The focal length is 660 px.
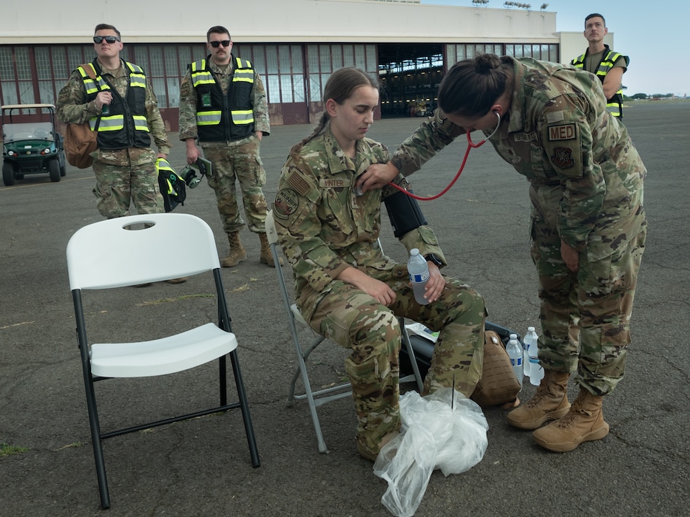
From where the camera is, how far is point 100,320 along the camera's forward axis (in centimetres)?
521

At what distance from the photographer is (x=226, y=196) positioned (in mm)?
6587

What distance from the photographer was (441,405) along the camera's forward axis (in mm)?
2897

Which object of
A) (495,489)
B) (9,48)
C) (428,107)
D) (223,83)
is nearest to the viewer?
(495,489)

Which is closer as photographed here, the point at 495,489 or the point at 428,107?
the point at 495,489

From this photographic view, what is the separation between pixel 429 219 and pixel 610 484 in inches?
238

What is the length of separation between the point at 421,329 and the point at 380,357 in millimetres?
1298

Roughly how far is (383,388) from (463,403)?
0.44 meters

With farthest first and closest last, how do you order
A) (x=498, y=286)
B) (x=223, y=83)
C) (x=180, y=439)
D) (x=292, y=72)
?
(x=292, y=72), (x=223, y=83), (x=498, y=286), (x=180, y=439)

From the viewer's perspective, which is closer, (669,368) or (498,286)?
(669,368)

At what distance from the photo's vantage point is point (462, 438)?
2.81 metres

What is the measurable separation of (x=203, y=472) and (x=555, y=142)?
6.81 feet

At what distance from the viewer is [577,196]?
2685 mm

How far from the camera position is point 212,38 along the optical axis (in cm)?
631

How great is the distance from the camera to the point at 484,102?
2.68 m

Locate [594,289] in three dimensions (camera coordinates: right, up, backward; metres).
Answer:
(1.11, -0.14, -2.91)

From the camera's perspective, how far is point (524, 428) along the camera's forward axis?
126 inches

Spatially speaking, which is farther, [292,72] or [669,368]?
[292,72]

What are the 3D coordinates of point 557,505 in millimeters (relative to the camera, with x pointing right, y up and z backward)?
(829, -966, -2572)

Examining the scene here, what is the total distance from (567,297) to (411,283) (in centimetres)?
78

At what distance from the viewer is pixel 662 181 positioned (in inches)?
408

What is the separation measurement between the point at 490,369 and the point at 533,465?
0.60m

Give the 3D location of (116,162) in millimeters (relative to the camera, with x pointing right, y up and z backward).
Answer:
(-2088, 882, -6047)
